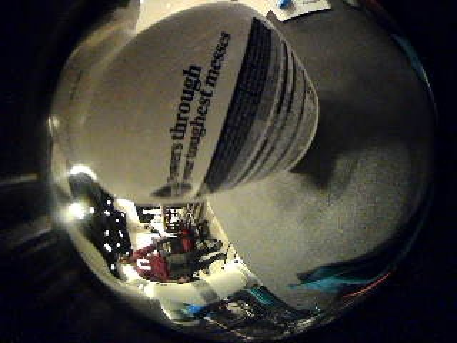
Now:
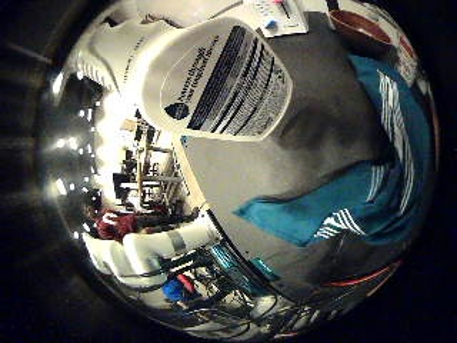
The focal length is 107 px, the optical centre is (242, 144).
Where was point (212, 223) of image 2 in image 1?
[247, 270]
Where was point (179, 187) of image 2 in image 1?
[204, 208]
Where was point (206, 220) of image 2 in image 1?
[240, 267]
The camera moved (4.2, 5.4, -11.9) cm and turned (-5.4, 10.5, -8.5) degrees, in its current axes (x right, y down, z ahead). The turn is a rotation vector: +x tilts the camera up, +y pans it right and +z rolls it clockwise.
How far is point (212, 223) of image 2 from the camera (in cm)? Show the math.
Match in image 1: (247, 270)
Lens distortion: too large to triangulate
Estimated depth ≈ 33.8 cm
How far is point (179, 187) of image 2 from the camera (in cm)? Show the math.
Match in image 1: (204, 208)
Lens distortion: too large to triangulate
Estimated depth ≈ 191.1 cm
